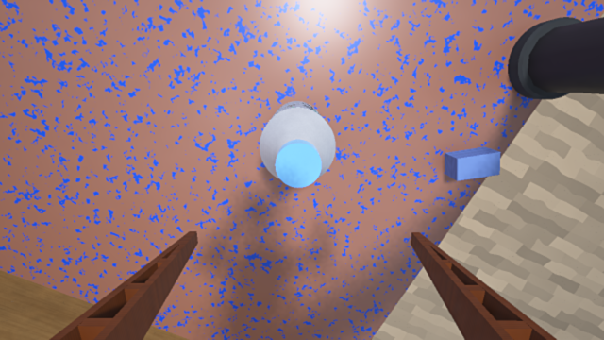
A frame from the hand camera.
1. Say how far the bottle at (297, 154) is from the block at (472, 163).
Around 10.6 inches
2. Say how far the spot at pixel (252, 17) is from the spot at pixel (590, 186).
Around 59.8 inches
3. Say how far the spot at pixel (127, 154) is from the spot at pixel (473, 148).
Around 17.6 inches
4. Say how far the spot at pixel (540, 250) is from the spot at pixel (554, 265).
Around 4.4 inches
5. The block at (472, 163) or the bottle at (297, 154): which one is nearer the camera?
The bottle
6. Can you tell if the spot at pixel (554, 265) is more than 20 inches away from the camera?
Yes
